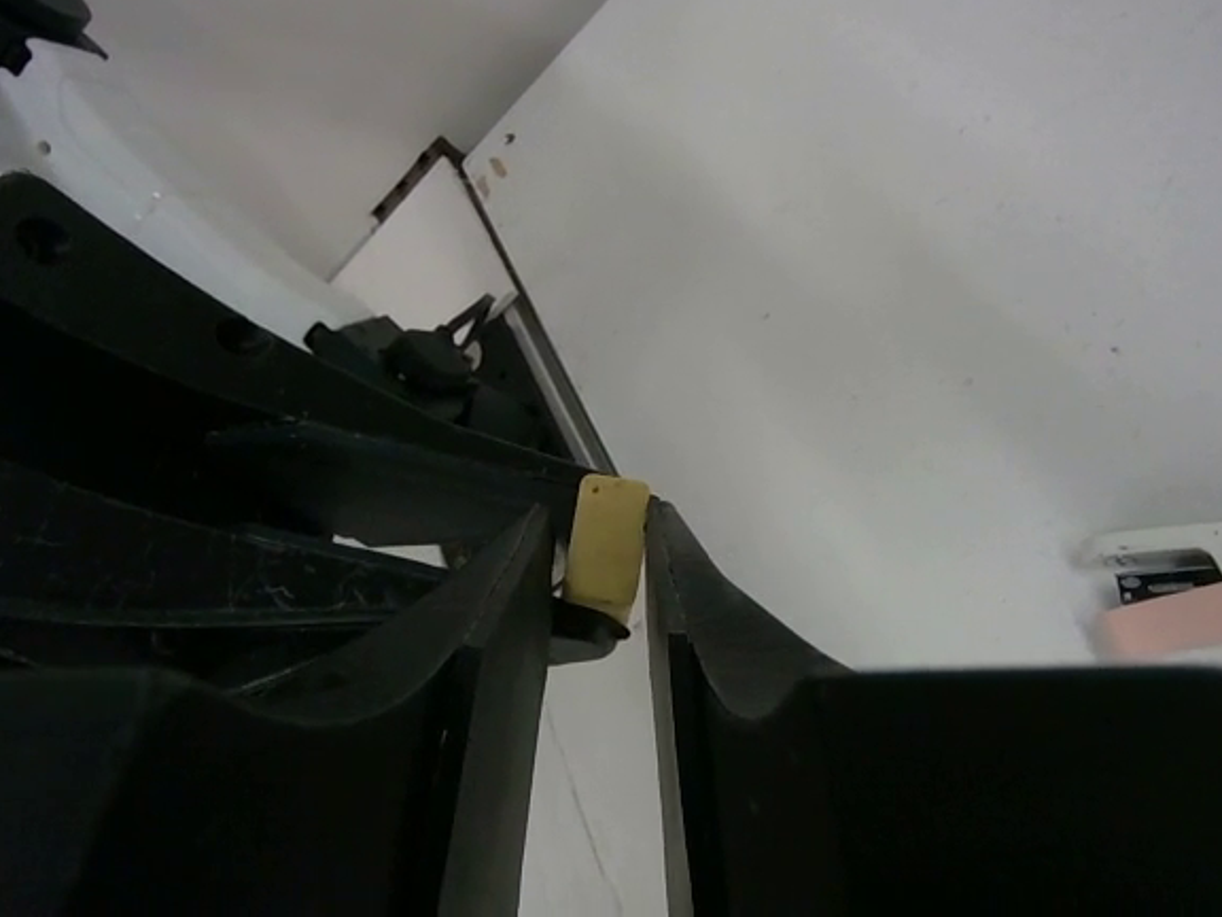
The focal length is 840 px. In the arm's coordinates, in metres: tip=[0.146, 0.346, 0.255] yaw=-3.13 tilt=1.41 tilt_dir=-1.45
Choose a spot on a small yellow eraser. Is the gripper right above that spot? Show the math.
Small yellow eraser: pixel (612, 504)
Spot straight below the gripper: (608, 526)
Error right in the picture ≈ 0.003 m
Error up in the picture ≈ 0.003 m
Picture right, in the arm's axes = (cos(yaw), sin(yaw)) = (cos(-3.13), sin(-3.13)) = (-1.000, -0.012)
Picture up, in the arm's axes = (-sin(yaw), cos(yaw)) = (0.012, -1.000)
Move = error right × picture right + error up × picture up = 0.003 × (-1.000, -0.012) + 0.003 × (0.012, -1.000) = (-0.003, -0.003) m
New position = tip + move = (0.146, 0.346) + (-0.003, -0.003) = (0.143, 0.343) m
Distance to move = √((-0.003)² + (-0.003)²) = 0.004 m
Lined up (within 0.02 m)? 0.004 < 0.02, so yes
